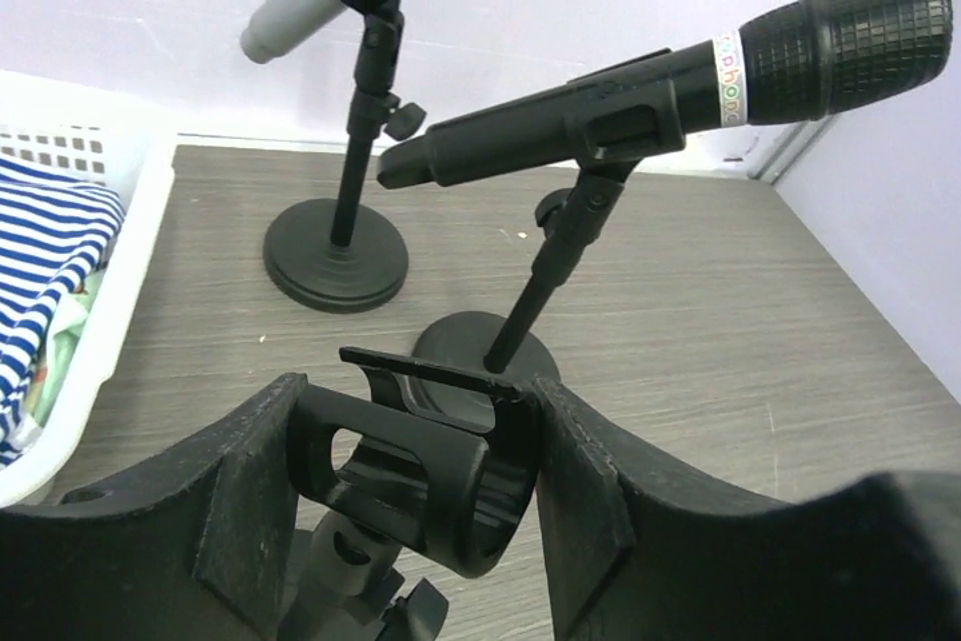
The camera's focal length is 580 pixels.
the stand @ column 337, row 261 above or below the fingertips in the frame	above
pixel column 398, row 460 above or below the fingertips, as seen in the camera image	below
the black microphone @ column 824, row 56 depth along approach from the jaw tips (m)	0.12
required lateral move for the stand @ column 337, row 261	left
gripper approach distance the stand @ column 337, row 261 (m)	0.23
